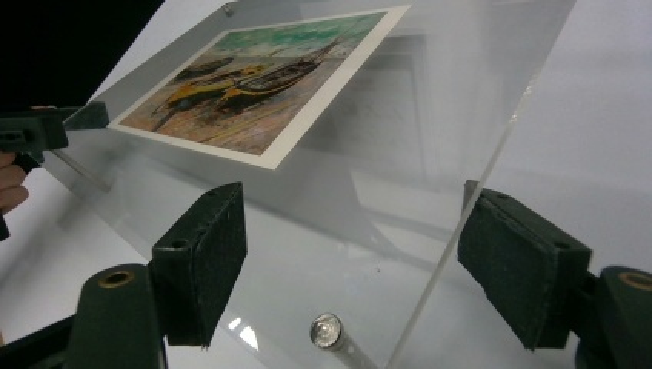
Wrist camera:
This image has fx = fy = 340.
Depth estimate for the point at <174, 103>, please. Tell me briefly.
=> Seen from the camera, the point at <174, 103> lies at a depth of 214mm.
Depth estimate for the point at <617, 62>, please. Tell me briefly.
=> Seen from the camera, the point at <617, 62> lies at a depth of 135mm.
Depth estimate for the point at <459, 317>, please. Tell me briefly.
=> Seen from the camera, the point at <459, 317> lies at a depth of 121mm.
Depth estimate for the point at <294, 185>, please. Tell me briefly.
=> Seen from the camera, the point at <294, 185> lies at a depth of 194mm.
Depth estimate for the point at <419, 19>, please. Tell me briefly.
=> Seen from the camera, the point at <419, 19> lies at a depth of 208mm.
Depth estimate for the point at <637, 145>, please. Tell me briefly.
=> Seen from the camera, the point at <637, 145> lies at a depth of 118mm.
